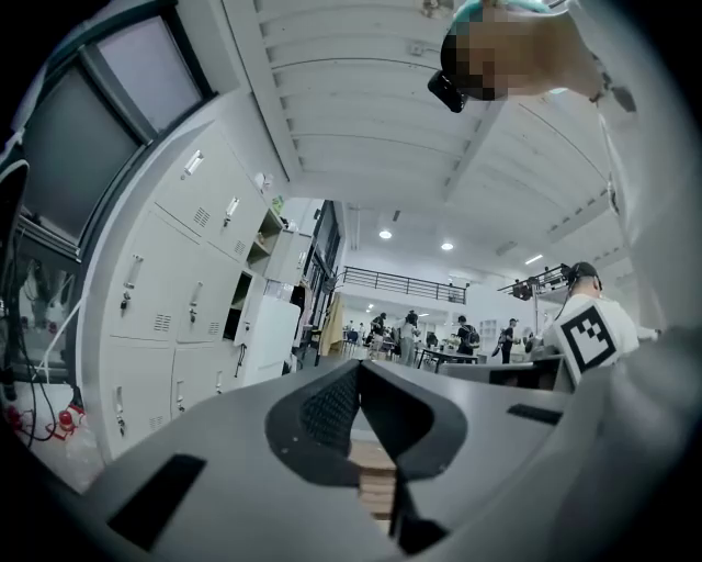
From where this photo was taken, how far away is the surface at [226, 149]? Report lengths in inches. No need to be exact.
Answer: 20 inches
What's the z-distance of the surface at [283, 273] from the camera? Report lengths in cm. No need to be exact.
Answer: 114 centimeters
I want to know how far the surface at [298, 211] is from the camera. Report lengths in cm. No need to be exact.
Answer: 228 centimeters
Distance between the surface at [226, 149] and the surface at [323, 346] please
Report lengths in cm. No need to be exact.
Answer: 212 centimeters
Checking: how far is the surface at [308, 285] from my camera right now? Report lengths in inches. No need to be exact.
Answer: 95 inches
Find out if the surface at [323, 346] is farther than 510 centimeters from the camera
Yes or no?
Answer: no
